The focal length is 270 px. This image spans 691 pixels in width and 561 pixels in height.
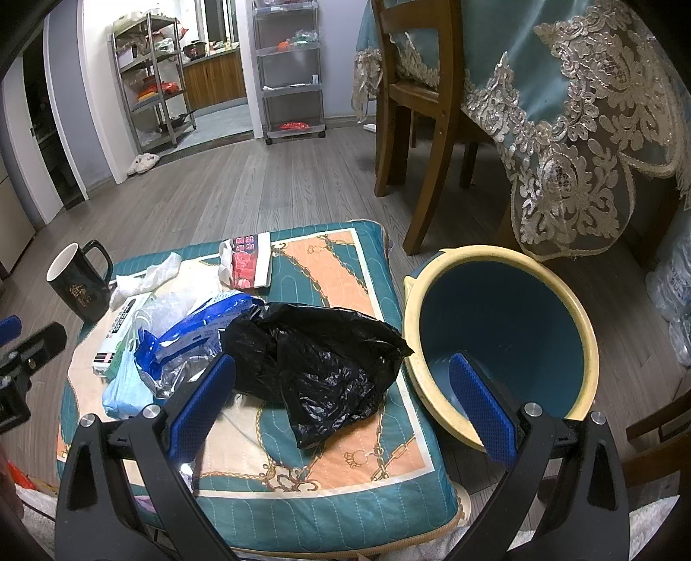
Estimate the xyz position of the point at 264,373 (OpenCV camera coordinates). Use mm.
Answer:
(-61, 71, 193)

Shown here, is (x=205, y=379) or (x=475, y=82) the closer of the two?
(x=205, y=379)

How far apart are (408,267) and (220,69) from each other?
10.941 feet

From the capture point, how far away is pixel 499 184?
0.98 meters

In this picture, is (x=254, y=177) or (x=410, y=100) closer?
(x=410, y=100)

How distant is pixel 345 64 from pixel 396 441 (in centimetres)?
170.4

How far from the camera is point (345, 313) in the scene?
18.8 centimetres

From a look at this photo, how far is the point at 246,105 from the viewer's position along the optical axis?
8.189ft

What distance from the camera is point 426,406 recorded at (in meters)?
0.20

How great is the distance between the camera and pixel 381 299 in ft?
1.01

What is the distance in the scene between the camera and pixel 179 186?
1.10m

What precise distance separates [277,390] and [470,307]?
31.4 centimetres

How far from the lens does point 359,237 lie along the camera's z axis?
37.8 centimetres

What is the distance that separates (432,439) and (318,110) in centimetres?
162.8

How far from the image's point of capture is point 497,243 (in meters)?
0.38

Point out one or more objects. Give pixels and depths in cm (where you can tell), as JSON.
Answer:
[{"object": "crumpled black plastic bag", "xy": [319, 362], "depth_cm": 19.6}, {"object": "lace-edged teal cloth", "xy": [583, 108]}]

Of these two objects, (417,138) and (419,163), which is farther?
(417,138)

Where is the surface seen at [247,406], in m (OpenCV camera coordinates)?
(-0.094, 0.123, 0.231)
